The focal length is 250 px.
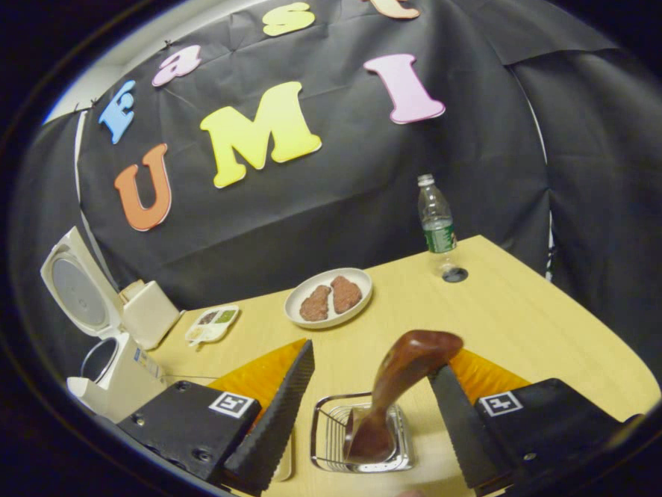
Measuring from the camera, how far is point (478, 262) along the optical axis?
43.5 centimetres

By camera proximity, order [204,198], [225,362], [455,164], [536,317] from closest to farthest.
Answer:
[536,317] → [225,362] → [455,164] → [204,198]

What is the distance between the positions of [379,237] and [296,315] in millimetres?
360

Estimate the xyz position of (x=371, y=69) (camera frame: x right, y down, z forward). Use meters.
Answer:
(0.096, -0.638, 0.544)

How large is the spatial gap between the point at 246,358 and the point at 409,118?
795 millimetres

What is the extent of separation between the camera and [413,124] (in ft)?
1.918

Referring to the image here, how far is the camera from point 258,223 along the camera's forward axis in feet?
2.290

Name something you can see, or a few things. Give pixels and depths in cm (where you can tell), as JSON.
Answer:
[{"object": "brown wooden spoon", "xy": [401, 378]}, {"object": "wire chopstick holder", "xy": [327, 442]}, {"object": "small divided dish", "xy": [212, 322], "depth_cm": 57.6}, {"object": "cooker", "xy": [118, 383]}, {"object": "wooden table", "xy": [528, 327], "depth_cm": 23.4}, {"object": "water bottle", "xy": [436, 218]}]

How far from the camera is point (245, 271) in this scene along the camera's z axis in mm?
741

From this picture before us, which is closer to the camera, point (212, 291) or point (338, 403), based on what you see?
point (338, 403)

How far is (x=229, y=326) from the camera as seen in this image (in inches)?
21.79

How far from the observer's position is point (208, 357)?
1.450 feet

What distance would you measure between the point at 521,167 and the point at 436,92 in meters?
0.402

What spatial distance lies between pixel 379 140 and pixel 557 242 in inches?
30.34

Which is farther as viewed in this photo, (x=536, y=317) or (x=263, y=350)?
(x=263, y=350)

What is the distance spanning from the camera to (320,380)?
1.012 ft

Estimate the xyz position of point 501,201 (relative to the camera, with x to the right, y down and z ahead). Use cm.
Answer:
(55.4, -18.0, 63.1)

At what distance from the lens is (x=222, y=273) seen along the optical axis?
0.745 metres
